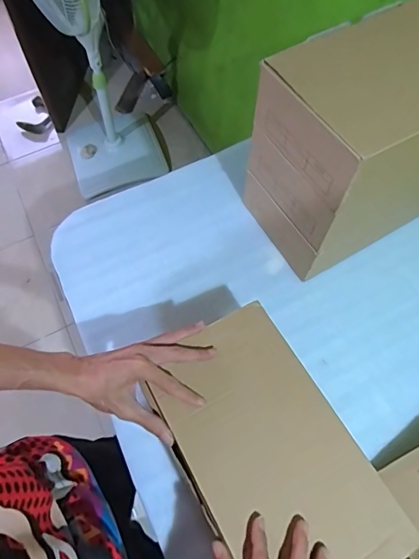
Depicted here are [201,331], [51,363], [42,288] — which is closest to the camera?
[51,363]

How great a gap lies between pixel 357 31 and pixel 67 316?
4.601 ft

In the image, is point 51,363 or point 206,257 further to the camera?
point 206,257

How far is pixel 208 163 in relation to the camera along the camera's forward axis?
0.87 meters

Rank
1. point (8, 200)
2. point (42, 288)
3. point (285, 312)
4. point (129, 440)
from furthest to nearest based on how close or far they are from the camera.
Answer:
point (8, 200)
point (42, 288)
point (285, 312)
point (129, 440)

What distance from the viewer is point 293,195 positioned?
0.64m

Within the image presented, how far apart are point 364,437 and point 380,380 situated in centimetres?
8.7

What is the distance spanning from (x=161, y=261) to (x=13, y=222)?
4.163 feet

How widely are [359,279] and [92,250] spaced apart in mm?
478

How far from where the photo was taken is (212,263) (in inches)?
30.92

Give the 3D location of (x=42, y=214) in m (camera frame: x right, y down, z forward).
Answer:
(-0.727, -0.285, 1.815)

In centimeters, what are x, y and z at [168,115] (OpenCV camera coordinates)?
(-20.1, -80.7, 201.8)

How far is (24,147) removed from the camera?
2.00m

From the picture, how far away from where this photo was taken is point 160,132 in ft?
6.72

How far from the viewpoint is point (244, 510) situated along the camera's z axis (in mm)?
536

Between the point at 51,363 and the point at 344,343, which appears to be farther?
the point at 344,343

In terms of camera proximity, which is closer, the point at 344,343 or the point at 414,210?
the point at 344,343

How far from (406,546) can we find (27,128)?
2125 mm

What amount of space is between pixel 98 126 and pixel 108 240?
49.90 inches

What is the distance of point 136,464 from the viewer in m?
0.67

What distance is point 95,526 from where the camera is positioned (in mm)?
523

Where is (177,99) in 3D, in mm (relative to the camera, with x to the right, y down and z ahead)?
(-153, -865, 1959)

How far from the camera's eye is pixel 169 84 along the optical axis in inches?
78.09
